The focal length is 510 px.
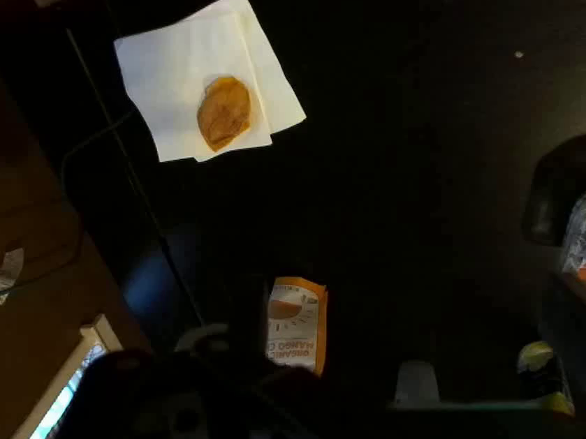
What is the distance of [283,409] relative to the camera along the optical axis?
3.43 inches

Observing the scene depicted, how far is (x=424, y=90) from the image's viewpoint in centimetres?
61.9

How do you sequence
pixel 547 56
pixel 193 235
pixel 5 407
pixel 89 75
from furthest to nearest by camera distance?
pixel 5 407 → pixel 193 235 → pixel 89 75 → pixel 547 56

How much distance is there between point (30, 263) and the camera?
107.8 cm

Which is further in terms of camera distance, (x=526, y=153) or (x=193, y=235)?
(x=193, y=235)

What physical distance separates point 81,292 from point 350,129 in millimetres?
898

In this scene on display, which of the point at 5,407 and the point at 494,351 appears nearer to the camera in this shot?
the point at 494,351

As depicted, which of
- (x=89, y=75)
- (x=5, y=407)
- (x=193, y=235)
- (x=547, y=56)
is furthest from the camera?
(x=5, y=407)

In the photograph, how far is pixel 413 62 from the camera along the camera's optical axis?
23.83 inches

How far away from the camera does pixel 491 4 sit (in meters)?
0.56

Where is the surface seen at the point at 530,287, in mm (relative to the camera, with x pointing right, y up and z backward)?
(350, -100, -741)

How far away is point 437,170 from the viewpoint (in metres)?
0.67

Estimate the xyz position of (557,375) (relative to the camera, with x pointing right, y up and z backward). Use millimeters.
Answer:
(397, -234, -750)

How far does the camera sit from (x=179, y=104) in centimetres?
68.6

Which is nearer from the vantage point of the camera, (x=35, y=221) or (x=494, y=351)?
(x=494, y=351)

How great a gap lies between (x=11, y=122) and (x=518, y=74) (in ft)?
2.90

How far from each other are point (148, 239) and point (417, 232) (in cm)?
42.5

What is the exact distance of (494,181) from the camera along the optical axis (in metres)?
0.67

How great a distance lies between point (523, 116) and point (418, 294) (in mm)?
308

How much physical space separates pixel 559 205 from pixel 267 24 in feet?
1.44

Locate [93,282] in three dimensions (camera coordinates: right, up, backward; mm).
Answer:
(-506, -160, -1314)

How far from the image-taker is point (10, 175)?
1.00 meters

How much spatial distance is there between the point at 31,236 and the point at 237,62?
680 millimetres
